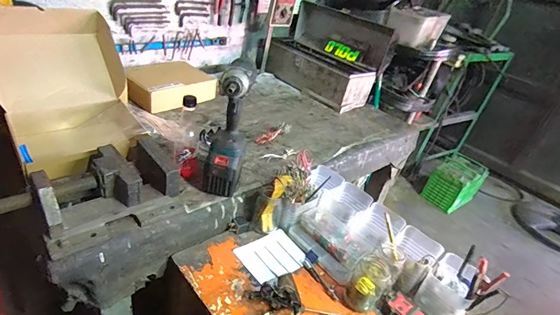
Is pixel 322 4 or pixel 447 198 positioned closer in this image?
pixel 322 4

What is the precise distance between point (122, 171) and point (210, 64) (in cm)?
85.9

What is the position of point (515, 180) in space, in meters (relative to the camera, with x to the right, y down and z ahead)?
(1.514, 0.150, 2.349)

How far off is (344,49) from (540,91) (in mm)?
1425

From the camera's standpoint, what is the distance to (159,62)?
1.191 meters

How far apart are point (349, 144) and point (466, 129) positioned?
150.5 centimetres

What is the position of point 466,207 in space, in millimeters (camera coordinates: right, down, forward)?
(1087, 295, 2103)

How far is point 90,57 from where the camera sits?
2.871 ft

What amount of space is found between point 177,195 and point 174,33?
716 mm

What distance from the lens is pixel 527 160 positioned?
2274mm

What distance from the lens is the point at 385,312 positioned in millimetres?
682

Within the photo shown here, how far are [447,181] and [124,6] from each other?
1.712 meters

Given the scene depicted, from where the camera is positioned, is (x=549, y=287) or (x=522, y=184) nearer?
(x=549, y=287)

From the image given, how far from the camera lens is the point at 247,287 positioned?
2.185ft

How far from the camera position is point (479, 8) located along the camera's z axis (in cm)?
209.1

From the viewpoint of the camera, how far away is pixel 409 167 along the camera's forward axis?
205.7 cm

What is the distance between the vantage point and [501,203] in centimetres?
214.9

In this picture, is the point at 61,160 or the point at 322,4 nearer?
the point at 61,160

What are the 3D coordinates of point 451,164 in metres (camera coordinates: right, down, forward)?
(0.925, 0.040, 1.934)

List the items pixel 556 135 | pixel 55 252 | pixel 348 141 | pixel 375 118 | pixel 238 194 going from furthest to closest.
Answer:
pixel 556 135 → pixel 375 118 → pixel 348 141 → pixel 238 194 → pixel 55 252

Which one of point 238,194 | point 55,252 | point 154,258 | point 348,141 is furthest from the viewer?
point 348,141

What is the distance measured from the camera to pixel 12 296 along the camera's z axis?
860 millimetres

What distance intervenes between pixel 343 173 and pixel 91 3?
90.3 centimetres
